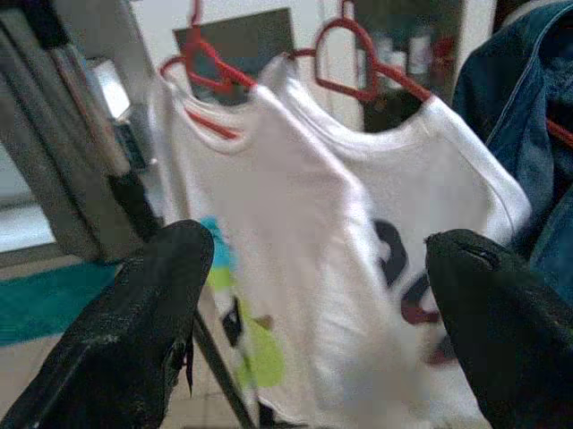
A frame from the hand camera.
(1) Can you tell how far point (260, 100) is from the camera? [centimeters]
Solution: The depth is 26 cm.
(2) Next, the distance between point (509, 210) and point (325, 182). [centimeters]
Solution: Estimated: 12 cm.
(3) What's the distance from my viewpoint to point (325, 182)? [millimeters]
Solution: It's roughly 261 mm from the lens.
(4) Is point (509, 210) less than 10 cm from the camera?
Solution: no
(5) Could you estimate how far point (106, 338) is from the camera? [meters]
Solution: Around 0.06 m.
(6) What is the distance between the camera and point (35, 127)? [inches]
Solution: 38 in from the camera.
